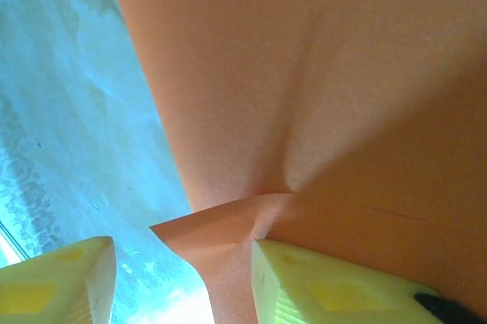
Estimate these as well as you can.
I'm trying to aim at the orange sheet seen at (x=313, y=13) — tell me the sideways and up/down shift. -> Right: 19 millimeters, up: 60 millimeters
